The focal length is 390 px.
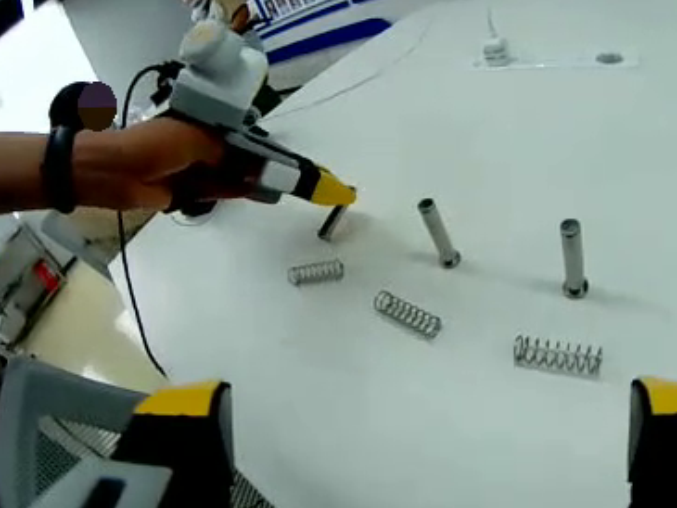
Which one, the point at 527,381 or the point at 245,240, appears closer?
the point at 527,381

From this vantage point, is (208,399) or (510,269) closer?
(208,399)

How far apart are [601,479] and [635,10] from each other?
76.9cm

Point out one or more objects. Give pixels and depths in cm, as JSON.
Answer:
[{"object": "pins", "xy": [440, 234], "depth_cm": 26.5}]

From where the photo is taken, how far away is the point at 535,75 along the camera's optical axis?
0.431 m

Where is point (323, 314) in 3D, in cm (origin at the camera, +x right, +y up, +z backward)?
(-1.3, -4.9, -31.5)

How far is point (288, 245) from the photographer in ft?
1.353

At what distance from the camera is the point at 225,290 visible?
0.411 m

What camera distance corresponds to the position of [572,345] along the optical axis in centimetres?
19.3

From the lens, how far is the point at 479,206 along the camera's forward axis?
311 millimetres

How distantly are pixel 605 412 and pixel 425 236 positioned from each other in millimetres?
203

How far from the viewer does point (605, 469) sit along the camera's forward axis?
13.7cm

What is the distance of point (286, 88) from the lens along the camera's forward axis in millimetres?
3962

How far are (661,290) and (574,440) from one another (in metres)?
0.109

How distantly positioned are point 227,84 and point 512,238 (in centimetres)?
24.1

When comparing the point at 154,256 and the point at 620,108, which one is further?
the point at 154,256

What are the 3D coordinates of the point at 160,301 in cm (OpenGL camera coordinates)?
(-23.4, -6.6, -47.1)

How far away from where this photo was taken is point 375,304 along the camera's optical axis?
291 millimetres
